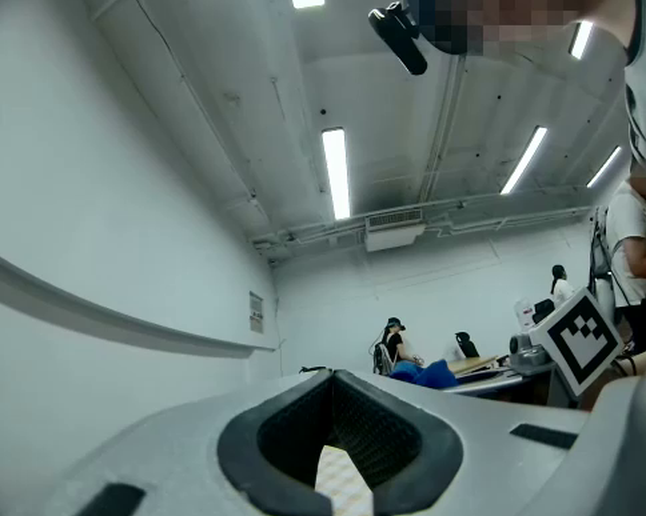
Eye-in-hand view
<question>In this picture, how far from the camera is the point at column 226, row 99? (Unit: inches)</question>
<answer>approx. 59.5 inches</answer>
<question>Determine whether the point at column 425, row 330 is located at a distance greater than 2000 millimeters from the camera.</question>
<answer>yes</answer>
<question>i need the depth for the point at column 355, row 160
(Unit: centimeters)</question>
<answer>approx. 248.9 centimeters</answer>
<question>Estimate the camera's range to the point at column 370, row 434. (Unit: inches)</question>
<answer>approx. 3.1 inches</answer>
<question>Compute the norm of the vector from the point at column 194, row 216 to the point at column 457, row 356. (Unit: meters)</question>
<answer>approx. 3.956 meters</answer>
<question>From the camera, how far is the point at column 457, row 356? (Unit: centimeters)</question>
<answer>approx. 254.4 centimeters</answer>
